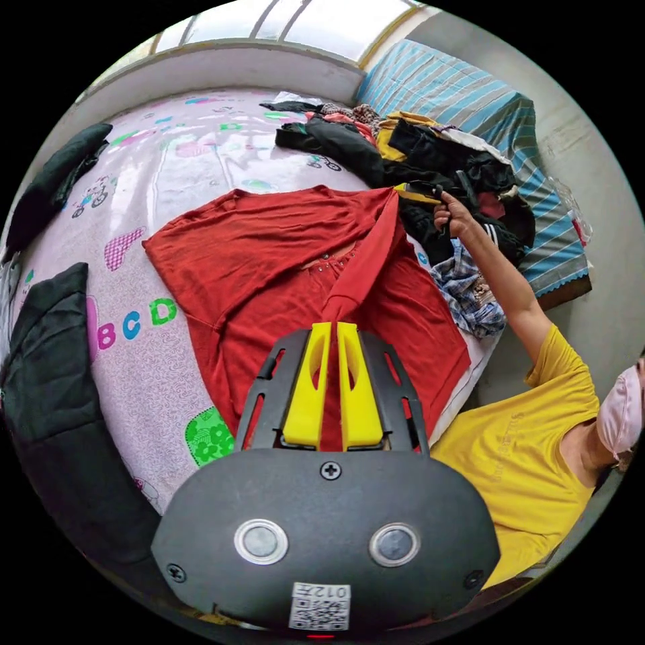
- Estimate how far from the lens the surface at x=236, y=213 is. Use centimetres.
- 38.7 cm.
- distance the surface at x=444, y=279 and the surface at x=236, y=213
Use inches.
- 29.7 in.
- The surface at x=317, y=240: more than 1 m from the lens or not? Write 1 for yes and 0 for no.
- 0
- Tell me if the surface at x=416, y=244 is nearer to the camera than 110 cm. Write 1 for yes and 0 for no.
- 1
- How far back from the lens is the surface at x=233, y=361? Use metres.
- 0.316 m.
